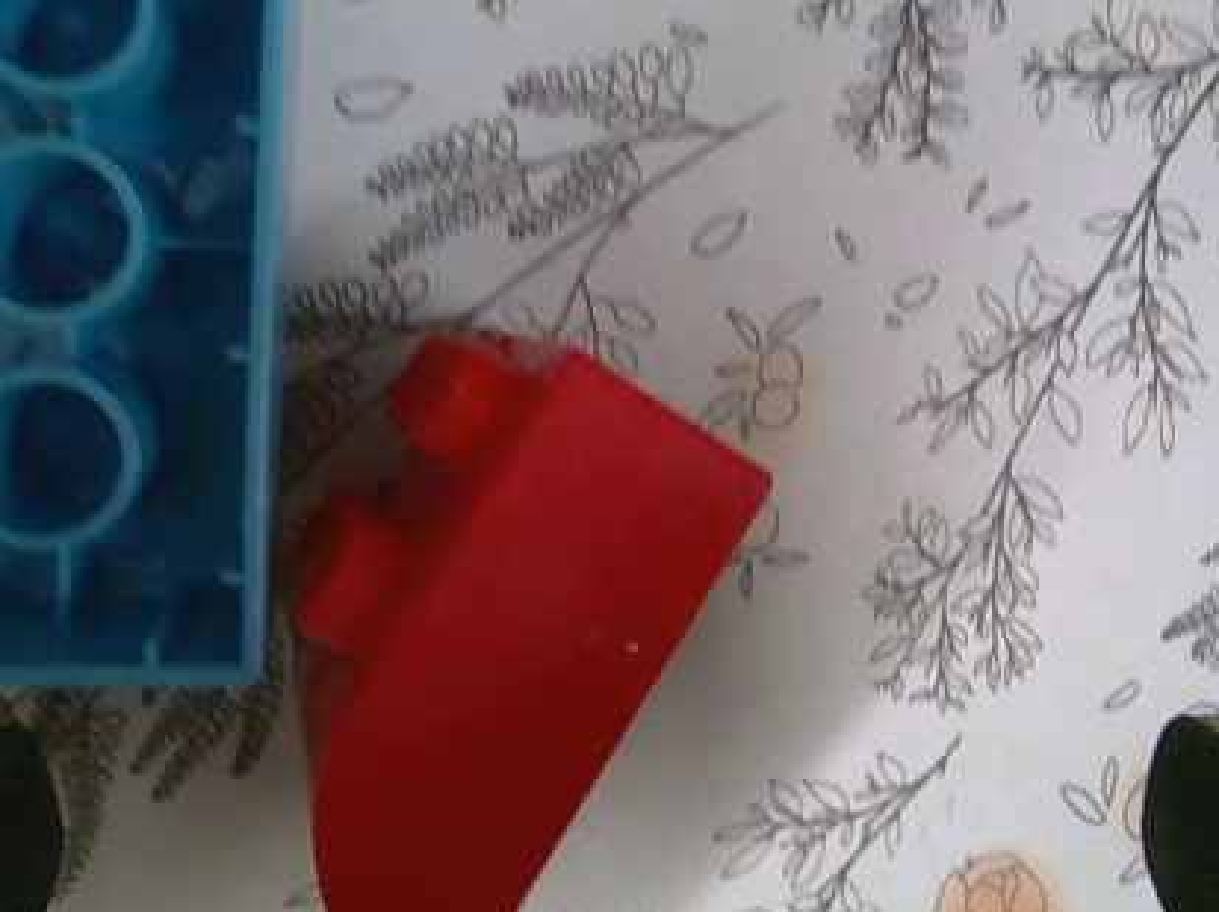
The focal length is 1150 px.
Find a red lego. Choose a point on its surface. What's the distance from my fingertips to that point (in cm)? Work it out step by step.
Where the fingertips would meet: pixel (598, 776), depth ≈ 9.4 cm
Red lego: pixel (497, 606), depth ≈ 8.2 cm
Forward = object depth − fingertip depth = 8.2 − 9.4 = -1.2 cm
Right of the fingertips ≈ -0.7 cm
Down from the fingertips ≈ -1.7 cm
Distance = √(forward² + right² + down²) = √((-1.2)² + (-0.7)² + (-1.7)²) = 2.2 cm
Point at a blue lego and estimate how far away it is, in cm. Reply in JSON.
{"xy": [39, 90], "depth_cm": 7.9}
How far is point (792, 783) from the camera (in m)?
0.12
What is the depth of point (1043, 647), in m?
0.13
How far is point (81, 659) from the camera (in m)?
0.08
